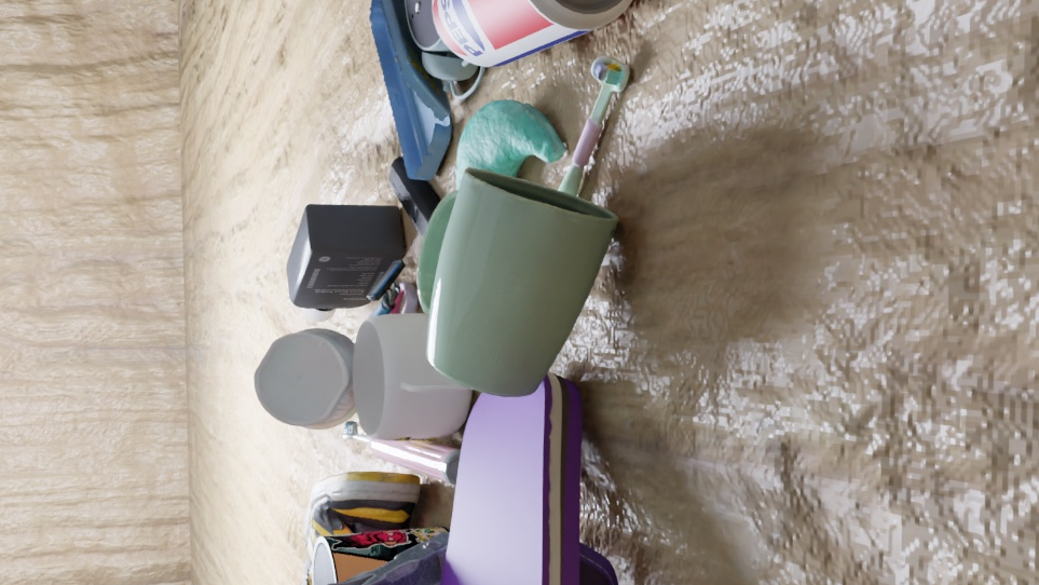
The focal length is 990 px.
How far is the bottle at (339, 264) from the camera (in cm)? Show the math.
Edge pixels: (288, 257), (403, 257)
Real span across the view ≈ 10.6 cm
Span in the image = 403 − 288 = 115 px
Depth = focal length × real span ÷ span in the image = 990 × 10.6 ÷ 115 = 91.3 cm
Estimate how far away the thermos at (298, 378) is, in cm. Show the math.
Edge pixels: (311, 328), (311, 429)
Real span across the view ≈ 8.7 cm
Span in the image = 429 − 328 = 101 px
Depth = focal length × real span ÷ span in the image = 990 × 8.7 ÷ 101 = 85.3 cm
